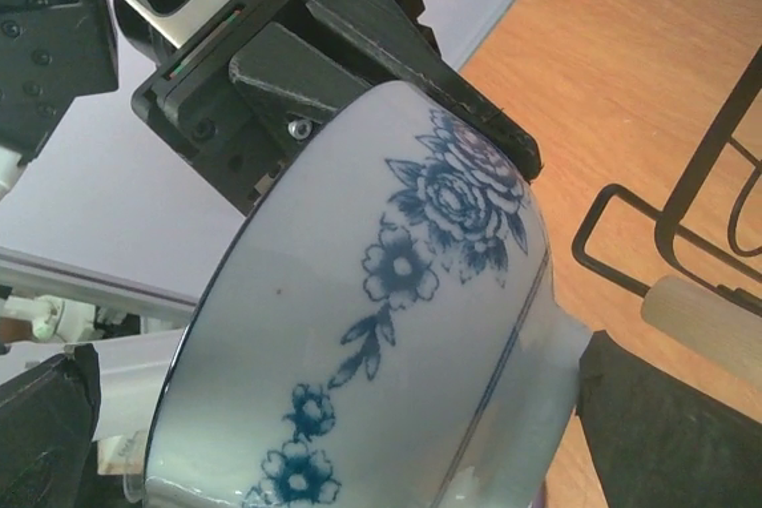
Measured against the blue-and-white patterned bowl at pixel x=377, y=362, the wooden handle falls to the right in the image.
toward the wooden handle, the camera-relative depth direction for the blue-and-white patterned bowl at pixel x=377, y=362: farther
